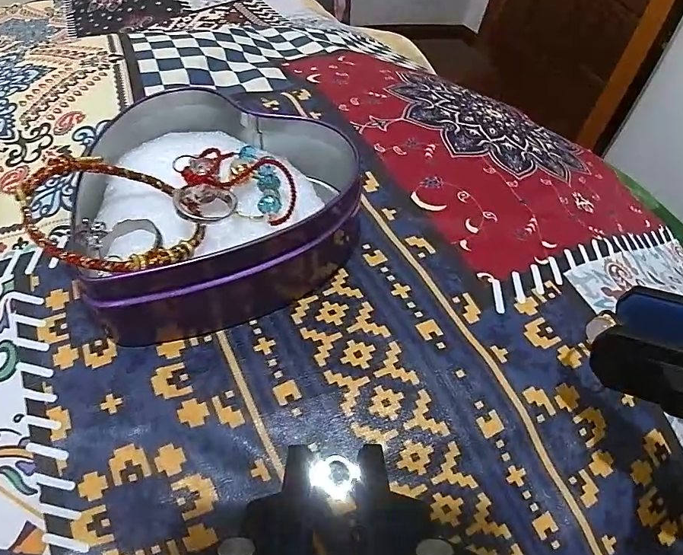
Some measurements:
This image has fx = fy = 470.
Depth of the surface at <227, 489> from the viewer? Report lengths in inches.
4.5

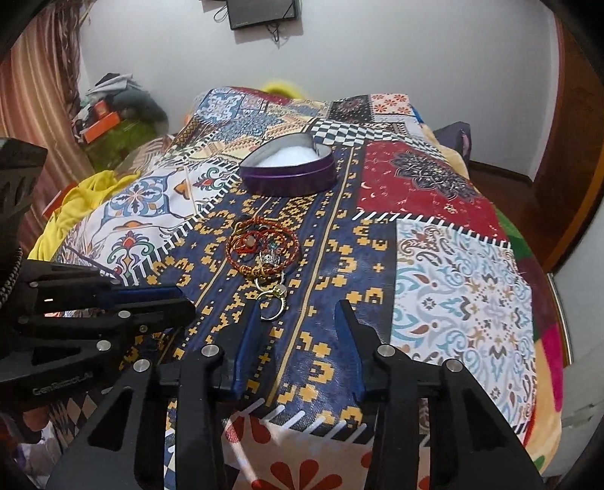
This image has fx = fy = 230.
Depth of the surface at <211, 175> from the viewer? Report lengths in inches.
11.3

